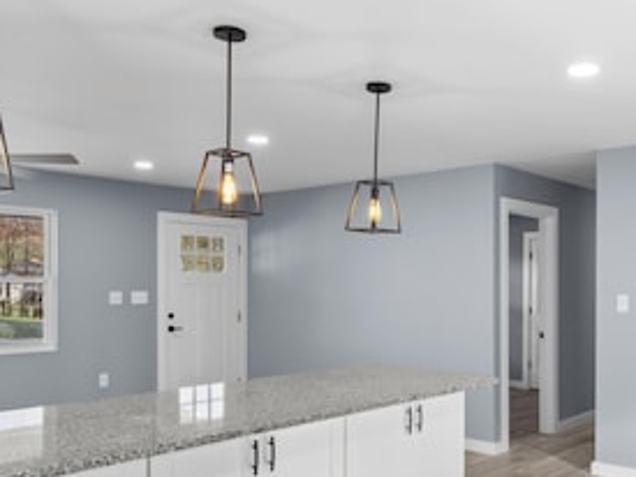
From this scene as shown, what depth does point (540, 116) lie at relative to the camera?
4.13 m

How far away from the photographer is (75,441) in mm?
2185

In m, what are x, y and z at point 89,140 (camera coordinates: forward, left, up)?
(5.25, 1.57, 0.66)

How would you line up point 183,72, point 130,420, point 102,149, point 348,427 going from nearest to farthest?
point 130,420
point 348,427
point 183,72
point 102,149

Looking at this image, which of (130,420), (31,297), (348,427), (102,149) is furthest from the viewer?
(31,297)

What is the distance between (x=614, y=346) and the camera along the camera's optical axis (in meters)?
4.75

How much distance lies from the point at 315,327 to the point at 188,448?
4.70 m

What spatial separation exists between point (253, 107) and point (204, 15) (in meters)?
1.35

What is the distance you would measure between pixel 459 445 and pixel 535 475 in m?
1.63

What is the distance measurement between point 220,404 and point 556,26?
6.54 ft

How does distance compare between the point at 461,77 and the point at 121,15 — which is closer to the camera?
the point at 121,15

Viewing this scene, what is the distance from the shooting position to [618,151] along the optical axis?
192 inches

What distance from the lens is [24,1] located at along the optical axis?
2.82 meters

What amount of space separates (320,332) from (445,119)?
3223 mm

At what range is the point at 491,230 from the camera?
5521mm

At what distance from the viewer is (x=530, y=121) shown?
4.24 metres

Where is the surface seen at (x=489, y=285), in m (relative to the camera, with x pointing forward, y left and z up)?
(5.47, -1.38, -0.38)

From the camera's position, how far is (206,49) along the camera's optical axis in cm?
326

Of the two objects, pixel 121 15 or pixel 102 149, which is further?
pixel 102 149

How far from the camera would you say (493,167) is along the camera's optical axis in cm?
559

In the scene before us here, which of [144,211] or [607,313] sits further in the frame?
[144,211]

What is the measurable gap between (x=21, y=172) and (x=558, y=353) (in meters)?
5.02

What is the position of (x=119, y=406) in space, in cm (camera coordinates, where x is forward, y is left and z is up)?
(278, 76, -66)
